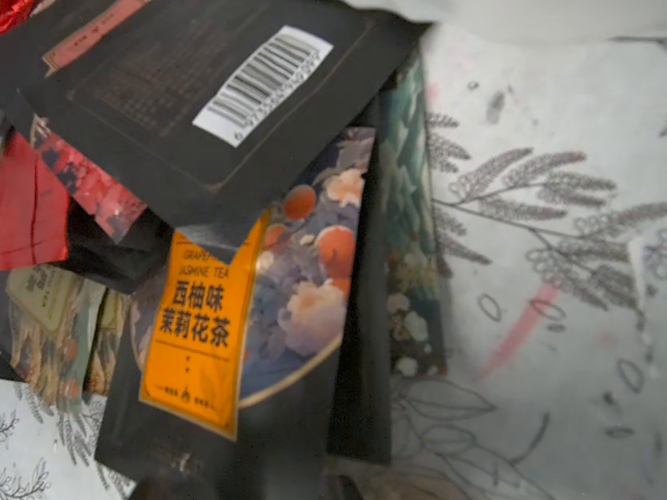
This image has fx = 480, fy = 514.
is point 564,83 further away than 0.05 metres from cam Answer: yes
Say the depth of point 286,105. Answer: Close to 0.110 metres.
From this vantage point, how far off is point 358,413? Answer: Close to 0.102 metres.
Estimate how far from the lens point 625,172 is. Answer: About 0.103 metres from the camera.
